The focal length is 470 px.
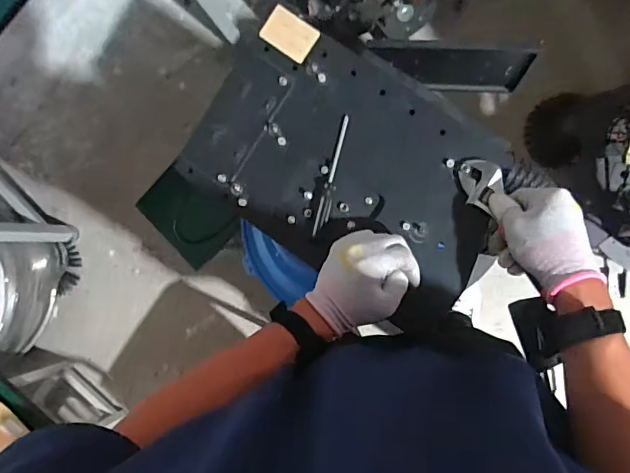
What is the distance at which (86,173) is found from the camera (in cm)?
167.1

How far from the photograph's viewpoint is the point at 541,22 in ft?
4.848

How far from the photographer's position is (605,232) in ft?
3.780

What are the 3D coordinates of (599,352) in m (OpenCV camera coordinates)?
(0.239, 0.097, 0.367)

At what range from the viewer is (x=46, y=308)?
156.5 centimetres

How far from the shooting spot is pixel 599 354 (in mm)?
367

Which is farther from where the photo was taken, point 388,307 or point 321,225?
point 321,225

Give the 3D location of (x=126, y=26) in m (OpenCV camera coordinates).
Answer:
(-0.597, -0.668, 1.631)

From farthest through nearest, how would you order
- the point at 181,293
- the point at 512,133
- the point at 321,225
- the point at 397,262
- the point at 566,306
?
the point at 181,293
the point at 512,133
the point at 321,225
the point at 397,262
the point at 566,306

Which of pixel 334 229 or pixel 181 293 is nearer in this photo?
pixel 334 229

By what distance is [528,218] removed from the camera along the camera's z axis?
42.8cm

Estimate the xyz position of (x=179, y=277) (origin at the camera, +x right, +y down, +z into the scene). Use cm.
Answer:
(-45.1, 14.3, 160.6)

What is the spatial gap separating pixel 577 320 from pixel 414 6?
3.911ft

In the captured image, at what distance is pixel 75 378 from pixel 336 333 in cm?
136.7

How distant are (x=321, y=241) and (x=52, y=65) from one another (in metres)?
1.559

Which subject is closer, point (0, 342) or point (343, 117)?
point (343, 117)

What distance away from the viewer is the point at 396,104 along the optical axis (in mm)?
530

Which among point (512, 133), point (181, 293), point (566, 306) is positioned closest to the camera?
point (566, 306)

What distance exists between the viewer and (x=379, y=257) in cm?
46.3

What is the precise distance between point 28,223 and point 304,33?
131.0cm

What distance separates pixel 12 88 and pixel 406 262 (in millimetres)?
1718

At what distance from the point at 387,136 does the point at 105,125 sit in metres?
1.407

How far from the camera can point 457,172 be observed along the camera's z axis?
507mm
